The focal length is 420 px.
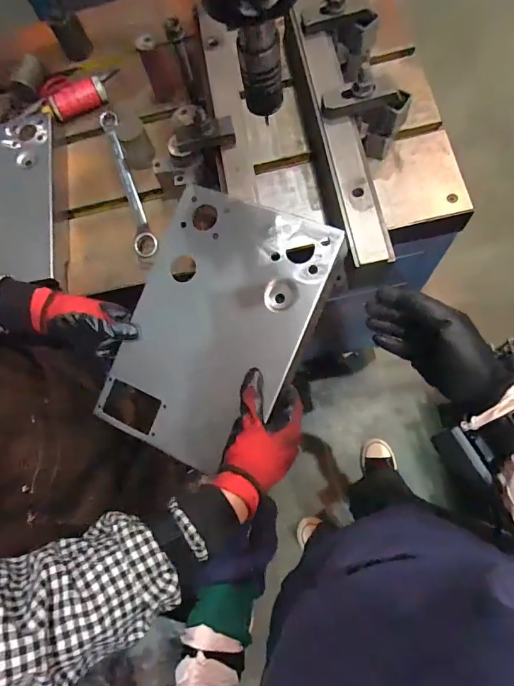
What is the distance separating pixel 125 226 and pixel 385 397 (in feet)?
3.12

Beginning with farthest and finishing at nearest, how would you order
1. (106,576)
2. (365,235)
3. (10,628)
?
(365,235)
(106,576)
(10,628)

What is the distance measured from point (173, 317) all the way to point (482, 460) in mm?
354

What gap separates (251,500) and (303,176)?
48.0 cm

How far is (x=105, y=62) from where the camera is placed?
0.72 m

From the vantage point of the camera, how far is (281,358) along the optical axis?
46.3 centimetres

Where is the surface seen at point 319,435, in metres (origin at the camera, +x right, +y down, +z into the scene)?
(0.197, 0.293, 1.315)

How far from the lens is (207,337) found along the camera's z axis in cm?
48.3

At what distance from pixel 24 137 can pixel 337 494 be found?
1.18 metres

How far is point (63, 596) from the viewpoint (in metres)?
0.31

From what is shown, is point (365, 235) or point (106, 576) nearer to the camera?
point (106, 576)

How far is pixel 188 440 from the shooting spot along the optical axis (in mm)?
467

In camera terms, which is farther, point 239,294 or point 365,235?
point 365,235

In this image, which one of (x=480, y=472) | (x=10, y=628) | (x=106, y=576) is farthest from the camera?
(x=480, y=472)

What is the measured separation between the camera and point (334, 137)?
572 mm

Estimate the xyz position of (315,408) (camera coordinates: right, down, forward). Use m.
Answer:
(0.184, 0.207, 1.310)

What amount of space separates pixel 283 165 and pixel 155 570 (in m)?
0.57

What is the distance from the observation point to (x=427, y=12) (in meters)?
1.75

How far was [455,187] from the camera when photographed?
614mm

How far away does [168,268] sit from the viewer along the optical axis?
49.3 centimetres

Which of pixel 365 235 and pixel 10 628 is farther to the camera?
pixel 365 235

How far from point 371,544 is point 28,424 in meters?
0.41

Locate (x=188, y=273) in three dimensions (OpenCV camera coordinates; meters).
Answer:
(-0.080, -0.081, 0.488)
